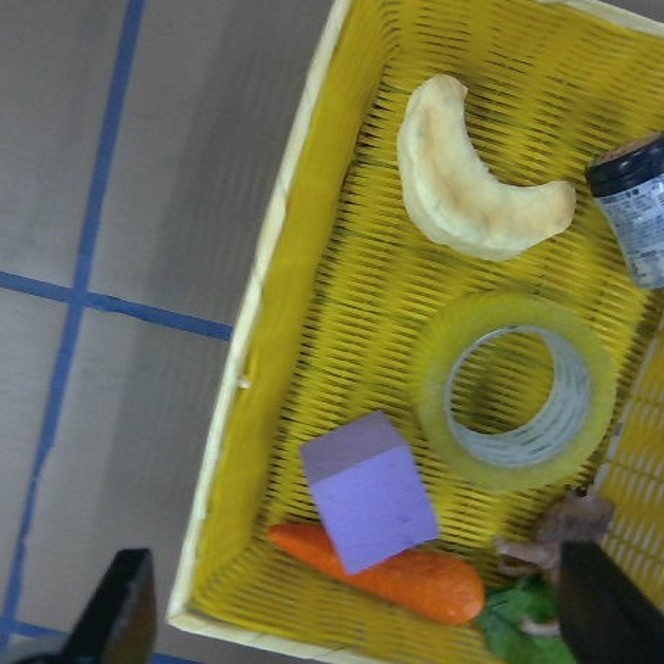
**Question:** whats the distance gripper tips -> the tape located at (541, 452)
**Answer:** Distance is 10.2 in.

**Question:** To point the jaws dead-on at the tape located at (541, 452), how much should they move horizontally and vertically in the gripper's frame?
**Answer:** The gripper should go 4.9 in to the right and 1.6 in down.

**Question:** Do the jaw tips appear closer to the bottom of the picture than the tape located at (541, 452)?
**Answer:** Yes.

